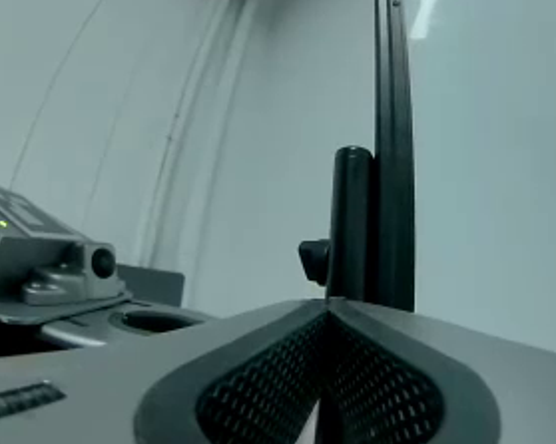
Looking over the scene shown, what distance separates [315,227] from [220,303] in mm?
624

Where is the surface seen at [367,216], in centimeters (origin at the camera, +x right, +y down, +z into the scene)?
(4.0, -0.2, 13.2)

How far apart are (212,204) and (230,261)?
29.0 cm

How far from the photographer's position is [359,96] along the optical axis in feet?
3.560

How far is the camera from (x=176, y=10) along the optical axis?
128.0 cm

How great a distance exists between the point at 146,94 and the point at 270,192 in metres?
0.709

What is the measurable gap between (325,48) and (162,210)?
1.064 m

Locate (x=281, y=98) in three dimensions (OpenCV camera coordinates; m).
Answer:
(0.007, -0.629, 1.468)

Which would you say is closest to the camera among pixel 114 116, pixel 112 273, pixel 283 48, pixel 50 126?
pixel 112 273

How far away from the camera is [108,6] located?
107.9 cm

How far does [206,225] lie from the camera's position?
4.680 ft

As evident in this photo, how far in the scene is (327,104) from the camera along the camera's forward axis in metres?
1.212

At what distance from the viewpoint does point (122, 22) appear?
3.708 ft

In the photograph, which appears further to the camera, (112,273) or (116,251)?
(116,251)

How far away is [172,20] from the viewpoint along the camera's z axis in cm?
127.4

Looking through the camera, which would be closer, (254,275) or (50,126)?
(50,126)

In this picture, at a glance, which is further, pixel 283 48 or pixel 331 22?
pixel 283 48

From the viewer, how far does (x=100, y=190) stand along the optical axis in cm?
114.3

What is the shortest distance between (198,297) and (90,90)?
98.6 centimetres

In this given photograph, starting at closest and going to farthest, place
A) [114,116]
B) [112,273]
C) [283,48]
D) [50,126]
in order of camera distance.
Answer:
[112,273] < [50,126] < [114,116] < [283,48]

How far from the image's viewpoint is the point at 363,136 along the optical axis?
41.05 inches

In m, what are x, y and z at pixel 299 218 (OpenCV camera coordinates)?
(0.087, -0.014, 1.228)

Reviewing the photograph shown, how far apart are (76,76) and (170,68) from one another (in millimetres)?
423
